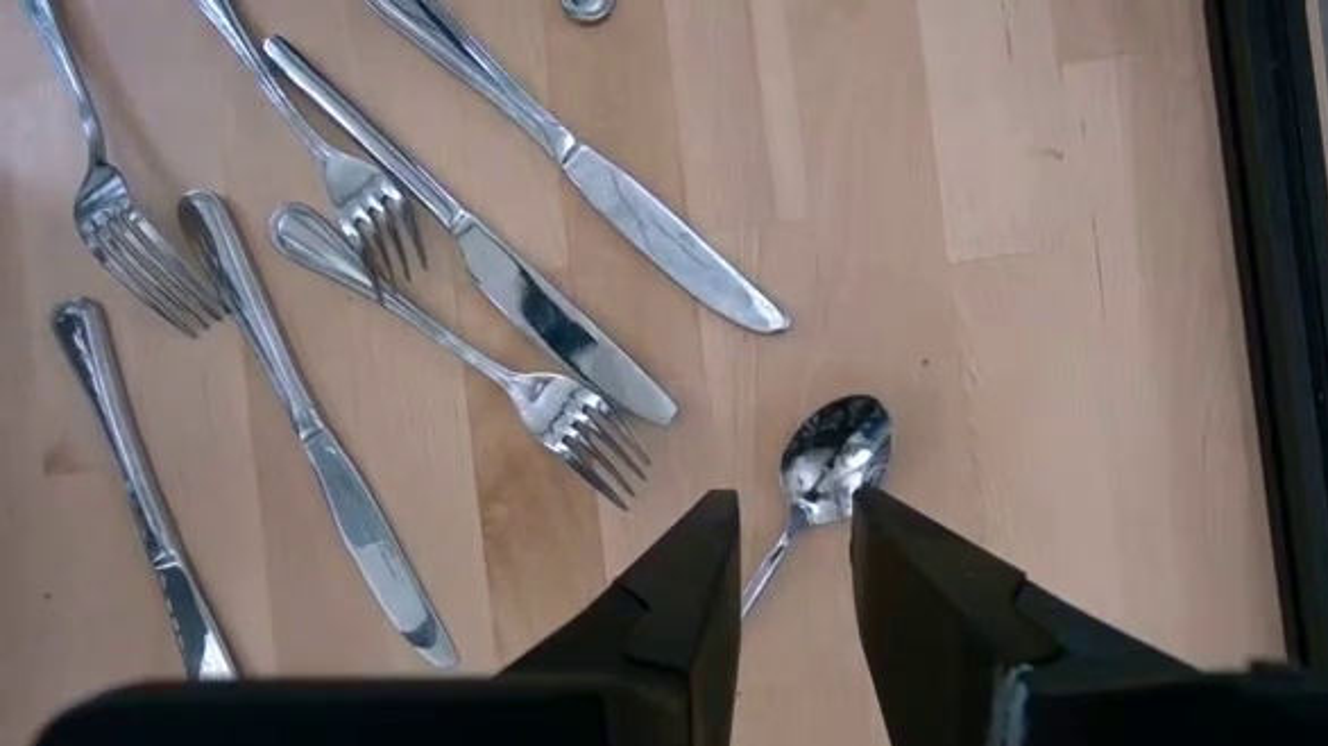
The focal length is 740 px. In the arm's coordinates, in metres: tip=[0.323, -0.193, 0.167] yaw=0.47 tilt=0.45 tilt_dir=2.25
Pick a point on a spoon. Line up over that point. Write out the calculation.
Spoon: at (839, 450)
Going straight down, the gripper lands at: (797, 495)
Gap right in the image ~ 0.015 m
Gap up in the image ~ 0.016 m
Image right, in the arm's axes = (cos(yaw), sin(yaw)) = (cos(0.47), sin(0.47)) = (0.892, 0.453)
Image up, in the arm's axes = (-sin(yaw), cos(yaw)) = (-0.453, 0.892)
Move = gap right * image right + gap up * image up = 0.015 * (0.892, 0.453) + 0.016 * (-0.453, 0.892) = (0.006, 0.021) m
Target = tip + move = (0.323, -0.193) + (0.006, 0.021) = (0.329, -0.172) m
Length of the move = sqrt(0.006**2 + 0.021**2) = 0.022 m
Lined up already (within 0.02 m)? 0.022 >= 0.02, so no
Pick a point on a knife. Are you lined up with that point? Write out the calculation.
Knife: at (515, 286)
Going straight down, the gripper lands at: (797, 495)
Gap right in the image ~ -0.109 m
Gap up in the image ~ 0.079 m
Image right, in the arm's axes = (cos(yaw), sin(yaw)) = (cos(0.47), sin(0.47)) = (0.892, 0.453)
Image up, in the arm's axes = (-sin(yaw), cos(yaw)) = (-0.453, 0.892)
Move = gap right * image right + gap up * image up = -0.109 * (0.892, 0.453) + 0.079 * (-0.453, 0.892) = (-0.133, 0.021) m
Target = tip + move = (0.323, -0.193) + (-0.133, 0.021) = (0.190, -0.172) m
Length of the move = sqrt((-0.133)**2 + 0.021**2) = 0.135 m
Lined up (within 0.02 m)? 0.135 >= 0.02, so no
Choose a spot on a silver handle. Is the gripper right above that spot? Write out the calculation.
Silver handle: at (78, 320)
Going straight down, the gripper lands at: (797, 495)
Gap right in the image ~ -0.297 m
Gap up in the image ~ 0.068 m
Image right, in the arm's axes = (cos(yaw), sin(yaw)) = (cos(0.47), sin(0.47)) = (0.892, 0.453)
Image up, in the arm's axes = (-sin(yaw), cos(yaw)) = (-0.453, 0.892)
Move = gap right * image right + gap up * image up = -0.297 * (0.892, 0.453) + 0.068 * (-0.453, 0.892) = (-0.296, -0.074) m
Target = tip + move = (0.323, -0.193) + (-0.296, -0.074) = (0.027, -0.267) m
Length of the move = sqrt((-0.296)**2 + (-0.074)**2) = 0.305 m
Lined up (within 0.02 m)? 0.305 >= 0.02, so no
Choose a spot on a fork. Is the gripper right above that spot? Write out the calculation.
Fork: at (576, 427)
Going straight down, the gripper lands at: (797, 495)
Gap right in the image ~ -0.084 m
Gap up in the image ~ 0.025 m
Image right, in the arm's axes = (cos(yaw), sin(yaw)) = (cos(0.47), sin(0.47)) = (0.892, 0.453)
Image up, in the arm's axes = (-sin(yaw), cos(yaw)) = (-0.453, 0.892)
Move = gap right * image right + gap up * image up = -0.084 * (0.892, 0.453) + 0.025 * (-0.453, 0.892) = (-0.086, -0.016) m
Target = tip + move = (0.323, -0.193) + (-0.086, -0.016) = (0.237, -0.209) m
Length of the move = sqrt((-0.086)**2 + (-0.016)**2) = 0.087 m
Lined up (within 0.02 m)? 0.087 >= 0.02, so no
